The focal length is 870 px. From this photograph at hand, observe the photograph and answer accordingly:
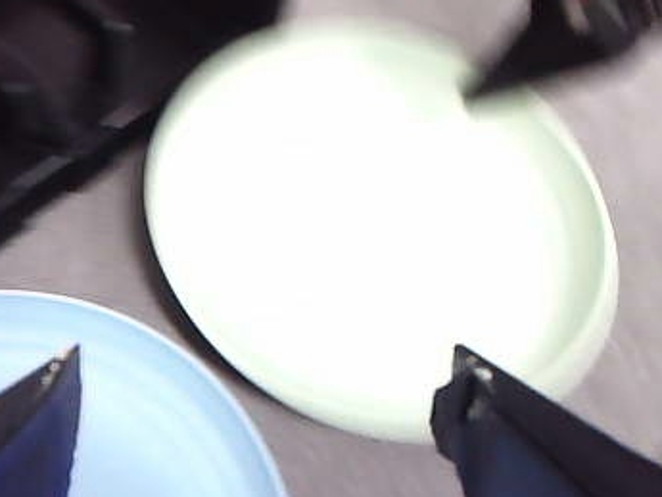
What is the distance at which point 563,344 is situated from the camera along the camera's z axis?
1.276ft

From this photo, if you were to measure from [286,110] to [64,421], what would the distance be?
0.341 meters

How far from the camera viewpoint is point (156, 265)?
0.368 metres

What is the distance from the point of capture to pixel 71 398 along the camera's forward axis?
0.357ft

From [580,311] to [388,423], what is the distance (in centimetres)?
11.2

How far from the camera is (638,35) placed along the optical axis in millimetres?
384

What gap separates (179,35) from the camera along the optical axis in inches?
17.04

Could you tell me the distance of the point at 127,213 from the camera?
0.379m

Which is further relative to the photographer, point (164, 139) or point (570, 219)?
point (570, 219)

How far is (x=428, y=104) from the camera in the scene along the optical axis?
0.461m

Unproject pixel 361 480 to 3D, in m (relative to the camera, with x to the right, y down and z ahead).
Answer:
(0.011, 0.087, 0.335)

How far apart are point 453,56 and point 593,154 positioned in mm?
90

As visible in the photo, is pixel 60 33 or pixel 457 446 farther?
pixel 60 33

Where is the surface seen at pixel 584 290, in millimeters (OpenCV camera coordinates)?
(114, 19, 407)

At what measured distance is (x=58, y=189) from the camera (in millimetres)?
365

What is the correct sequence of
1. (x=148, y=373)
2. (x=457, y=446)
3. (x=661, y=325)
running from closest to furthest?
(x=457, y=446) → (x=148, y=373) → (x=661, y=325)

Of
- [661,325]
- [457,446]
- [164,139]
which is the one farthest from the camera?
[661,325]

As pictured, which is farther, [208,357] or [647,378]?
[647,378]

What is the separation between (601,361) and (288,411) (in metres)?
0.143

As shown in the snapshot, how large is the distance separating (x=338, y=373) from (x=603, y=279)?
0.133m

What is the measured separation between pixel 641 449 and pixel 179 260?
0.669ft

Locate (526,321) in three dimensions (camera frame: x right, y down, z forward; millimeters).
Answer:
(86, 32, 393)

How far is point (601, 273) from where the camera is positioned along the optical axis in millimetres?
406
